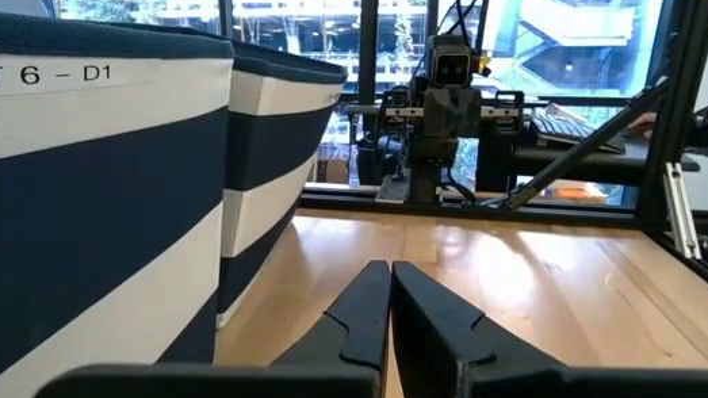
The spot at <599, 90> is at a depth of 289 cm.
The spot at <312, 264> has a depth from the camera of 57 cm.
The spot at <439, 152> appears at a camera distance of 74 cm.
From where the picture was taken, the spot at <372, 77> is about 116 cm away.
The range from the camera to the spot at <382, 321> is 7 cm.
